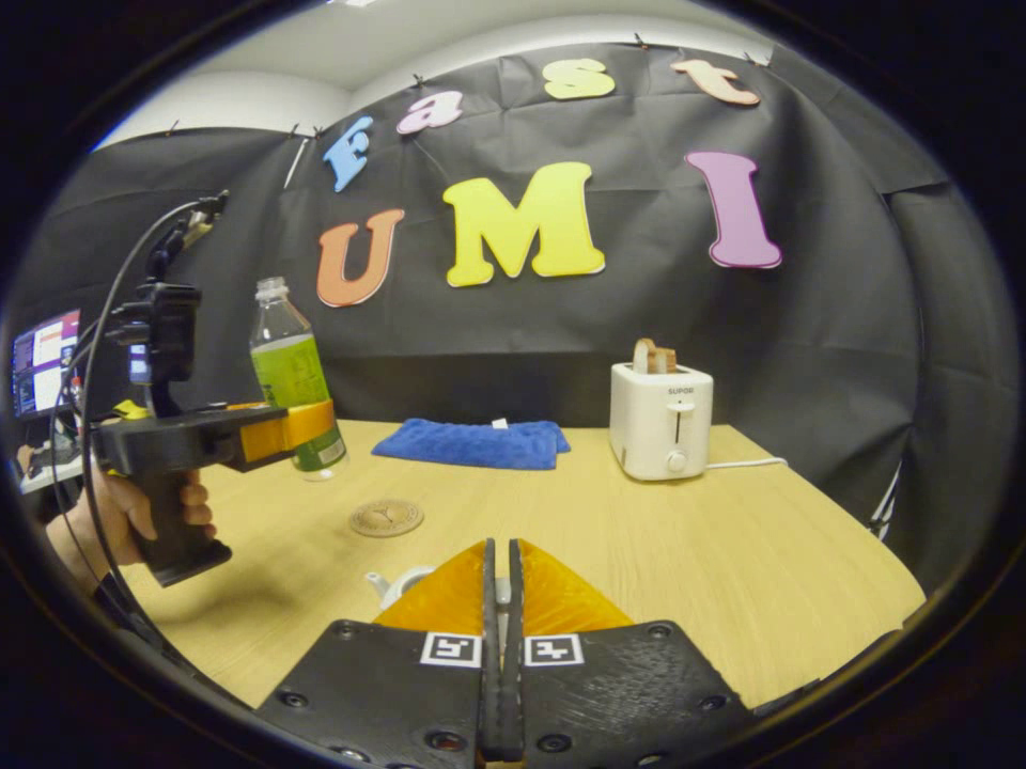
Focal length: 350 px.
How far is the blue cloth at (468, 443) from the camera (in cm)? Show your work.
Physical size ≈ 36.9 cm
Edge pixels: (380, 442), (569, 446)
Size in the image = sqrt((569 - 380)^2 + (446 - 442)^2) = 189 px
Depth = focal length * physical size / size in the image = 350 * 36.9 / 189 = 68.3 cm
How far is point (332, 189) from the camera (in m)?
0.92
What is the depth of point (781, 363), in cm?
54.5
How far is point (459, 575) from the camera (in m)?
0.11
